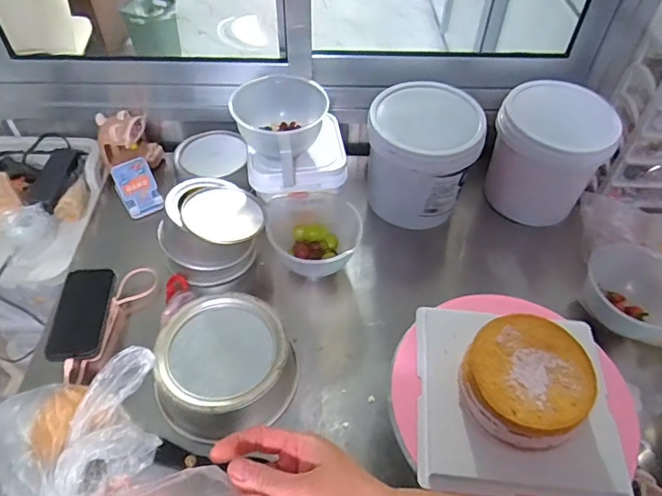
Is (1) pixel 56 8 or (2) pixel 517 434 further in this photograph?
(1) pixel 56 8

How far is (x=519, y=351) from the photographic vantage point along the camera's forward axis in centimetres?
56.6

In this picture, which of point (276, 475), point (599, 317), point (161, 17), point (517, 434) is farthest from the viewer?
point (161, 17)

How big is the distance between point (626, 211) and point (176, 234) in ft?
2.701

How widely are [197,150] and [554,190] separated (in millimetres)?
676

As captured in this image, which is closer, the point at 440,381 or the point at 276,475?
the point at 276,475

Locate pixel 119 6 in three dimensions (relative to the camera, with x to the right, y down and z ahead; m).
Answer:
(-0.973, -1.110, 2.307)

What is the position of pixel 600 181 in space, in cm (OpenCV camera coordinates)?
(53.3, -13.1, 98.8)

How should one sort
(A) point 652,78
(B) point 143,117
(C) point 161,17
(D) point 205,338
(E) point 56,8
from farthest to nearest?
(C) point 161,17 > (E) point 56,8 > (B) point 143,117 > (A) point 652,78 > (D) point 205,338

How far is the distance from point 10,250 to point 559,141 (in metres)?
1.012

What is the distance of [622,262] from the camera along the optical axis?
79.8 centimetres

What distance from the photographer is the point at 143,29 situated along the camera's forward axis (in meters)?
2.413

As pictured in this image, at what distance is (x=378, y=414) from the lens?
70.7 centimetres

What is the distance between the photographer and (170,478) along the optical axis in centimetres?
34.8

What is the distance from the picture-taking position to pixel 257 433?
401 millimetres

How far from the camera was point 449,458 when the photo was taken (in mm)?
557

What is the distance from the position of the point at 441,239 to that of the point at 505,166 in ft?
0.606

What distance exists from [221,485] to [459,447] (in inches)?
12.15

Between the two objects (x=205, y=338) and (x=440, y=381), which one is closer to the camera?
(x=440, y=381)

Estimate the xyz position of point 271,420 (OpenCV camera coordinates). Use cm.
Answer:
(-8.3, 24.1, 69.9)

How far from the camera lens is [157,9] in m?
2.408

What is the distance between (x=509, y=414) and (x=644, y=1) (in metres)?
0.774

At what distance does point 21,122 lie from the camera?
40.18 inches
